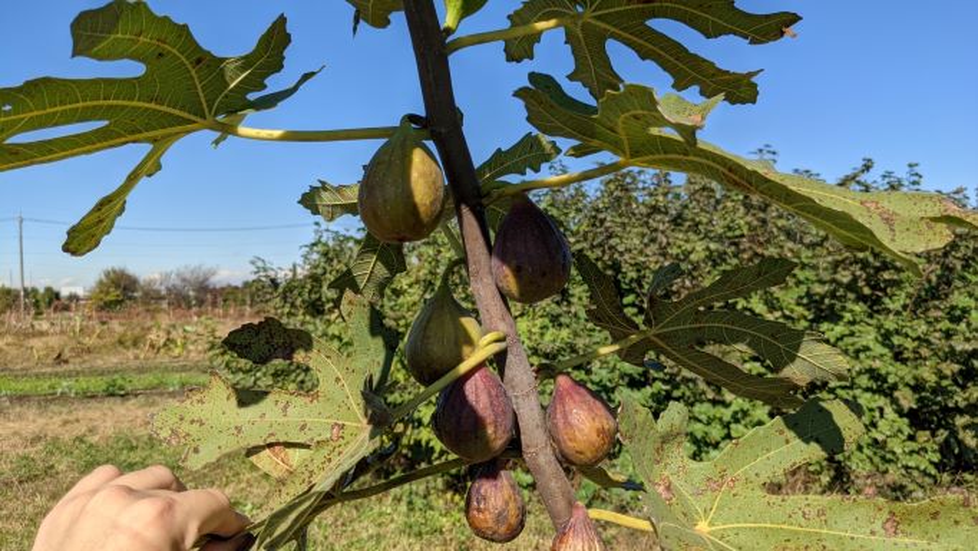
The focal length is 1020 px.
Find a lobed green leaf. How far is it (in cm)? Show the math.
Location: (740, 174)
Opposite edges: (516, 92), (951, 238)
Span in the image = √((951 − 516)² + (238 − 92)²) = 459 px
True span ≈ 22.4 cm
Depth = focal length × true span ÷ span in the image = 1020 × 22.4 ÷ 459 = 49.8 cm
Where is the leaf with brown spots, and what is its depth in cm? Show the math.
Location: (294, 415)
Opposite edges: (185, 458), (389, 366)
Span in the image = √((389 − 185)² + (458 − 366)²) = 224 px
True span ≈ 14.0 cm
Depth = focal length × true span ÷ span in the image = 1020 × 14.0 ÷ 224 = 63.8 cm
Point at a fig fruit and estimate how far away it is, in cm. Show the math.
Location: (402, 188)
Opposite edges: (396, 241), (409, 122)
Span in the image = √((409 − 396)² + (241 − 122)²) = 120 px
True span ≈ 6.3 cm
Depth = focal length × true span ÷ span in the image = 1020 × 6.3 ÷ 120 = 53.5 cm
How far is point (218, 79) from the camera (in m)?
0.585
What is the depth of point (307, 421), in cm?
63.8
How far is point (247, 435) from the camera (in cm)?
63.6
